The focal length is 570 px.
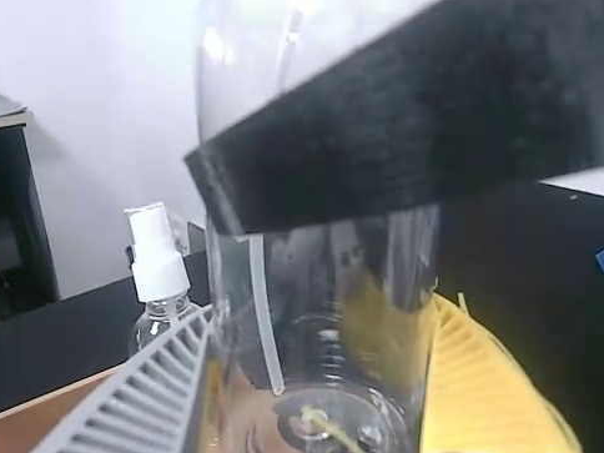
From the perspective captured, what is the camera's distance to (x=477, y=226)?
59.7cm

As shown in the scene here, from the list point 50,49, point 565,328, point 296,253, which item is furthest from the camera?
point 50,49

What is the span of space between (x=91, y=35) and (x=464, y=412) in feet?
5.037

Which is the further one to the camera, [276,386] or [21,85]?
[21,85]

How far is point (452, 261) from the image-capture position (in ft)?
1.733

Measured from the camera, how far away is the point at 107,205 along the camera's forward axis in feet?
5.242

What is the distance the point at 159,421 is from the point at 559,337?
39.0 centimetres

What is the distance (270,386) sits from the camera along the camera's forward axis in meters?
0.112

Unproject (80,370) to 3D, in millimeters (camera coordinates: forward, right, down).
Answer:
(404, -155, 100)

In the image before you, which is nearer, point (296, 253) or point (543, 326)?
point (296, 253)

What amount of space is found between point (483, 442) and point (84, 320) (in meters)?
0.432

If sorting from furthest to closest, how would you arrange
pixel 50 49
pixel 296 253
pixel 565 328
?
pixel 50 49, pixel 565 328, pixel 296 253

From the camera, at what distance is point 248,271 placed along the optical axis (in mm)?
104

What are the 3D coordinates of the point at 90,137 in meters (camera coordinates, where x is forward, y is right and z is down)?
(1.520, -0.566, -0.238)

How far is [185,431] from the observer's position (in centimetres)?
9.4

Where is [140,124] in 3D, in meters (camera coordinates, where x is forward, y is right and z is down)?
(1.455, -0.416, -0.263)

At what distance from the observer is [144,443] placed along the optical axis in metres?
0.089

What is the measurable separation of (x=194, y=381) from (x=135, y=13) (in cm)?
134.4

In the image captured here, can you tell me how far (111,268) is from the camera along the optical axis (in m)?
1.680

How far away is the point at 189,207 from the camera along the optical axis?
1.397 m

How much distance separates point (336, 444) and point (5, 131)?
1.478 meters

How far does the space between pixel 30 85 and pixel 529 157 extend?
1.604 m

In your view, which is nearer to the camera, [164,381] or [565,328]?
[164,381]
